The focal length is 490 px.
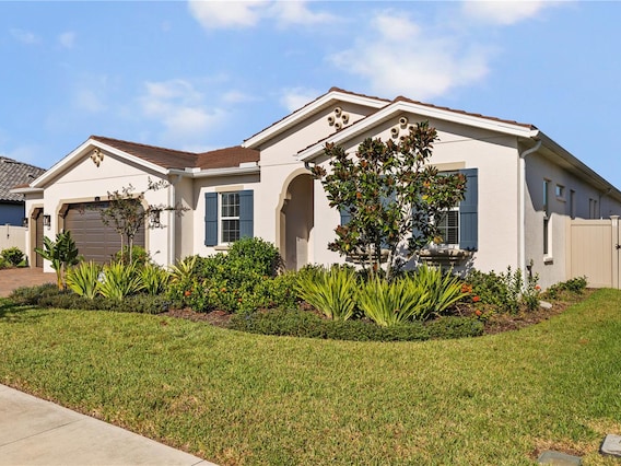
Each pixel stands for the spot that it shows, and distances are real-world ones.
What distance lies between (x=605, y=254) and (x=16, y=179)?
34.8 m

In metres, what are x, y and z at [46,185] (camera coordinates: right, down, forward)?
(-10.72, -1.93, 20.10)

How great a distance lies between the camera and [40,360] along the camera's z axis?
22.4ft

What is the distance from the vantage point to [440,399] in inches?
202

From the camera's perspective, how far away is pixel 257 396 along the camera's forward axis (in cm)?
520

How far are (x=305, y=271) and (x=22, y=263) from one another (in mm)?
17457

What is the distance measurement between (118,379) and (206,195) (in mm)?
11308

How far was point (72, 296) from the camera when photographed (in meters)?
11.6

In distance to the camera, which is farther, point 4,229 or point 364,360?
point 4,229

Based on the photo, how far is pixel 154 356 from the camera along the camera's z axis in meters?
6.98

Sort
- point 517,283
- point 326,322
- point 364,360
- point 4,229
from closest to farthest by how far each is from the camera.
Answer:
point 364,360, point 326,322, point 517,283, point 4,229

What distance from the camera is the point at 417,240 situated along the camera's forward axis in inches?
385

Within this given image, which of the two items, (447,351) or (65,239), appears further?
(65,239)

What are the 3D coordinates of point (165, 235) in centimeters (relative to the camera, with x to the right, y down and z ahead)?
(-477, 9, 1628)

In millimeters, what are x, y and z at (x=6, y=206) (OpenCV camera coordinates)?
(-18832, -1660, 30627)

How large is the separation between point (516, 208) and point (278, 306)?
558 centimetres

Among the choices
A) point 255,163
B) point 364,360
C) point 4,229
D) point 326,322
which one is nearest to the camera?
point 364,360

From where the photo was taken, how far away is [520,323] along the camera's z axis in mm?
9325

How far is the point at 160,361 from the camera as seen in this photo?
6.68m

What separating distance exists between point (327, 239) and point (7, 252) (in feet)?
57.4

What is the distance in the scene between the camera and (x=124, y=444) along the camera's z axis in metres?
4.23

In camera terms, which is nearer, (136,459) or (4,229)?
(136,459)

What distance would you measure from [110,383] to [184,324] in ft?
11.3
